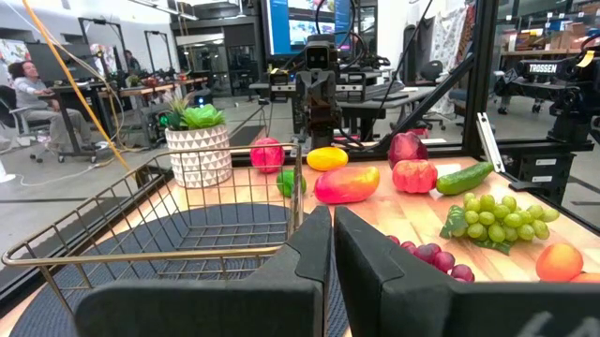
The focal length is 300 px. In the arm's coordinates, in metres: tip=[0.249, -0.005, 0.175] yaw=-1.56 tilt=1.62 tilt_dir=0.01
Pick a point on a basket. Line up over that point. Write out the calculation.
Basket: at (202, 233)
Spot straight below the gripper: below the picture
Error right in the picture: about -0.178 m
Error up in the picture: about 0.320 m
Picture right, in the arm's axes = (cos(yaw), sin(yaw)) = (cos(-1.56), sin(-1.56)) = (0.011, -1.000)
Picture up, in the arm's axes = (-sin(yaw), cos(yaw)) = (1.000, 0.011)
Move = error right * picture right + error up * picture up = -0.178 * (0.011, -1.000) + 0.320 * (1.000, 0.011) = (0.318, 0.182) m
New position = tip + move = (0.249, -0.005) + (0.318, 0.182) = (0.567, 0.177) m
Distance to move = sqrt(0.318^2 + 0.182^2) = 0.366 m
Lined up before moving (within 0.02 m)? 0.366 >= 0.02, so no
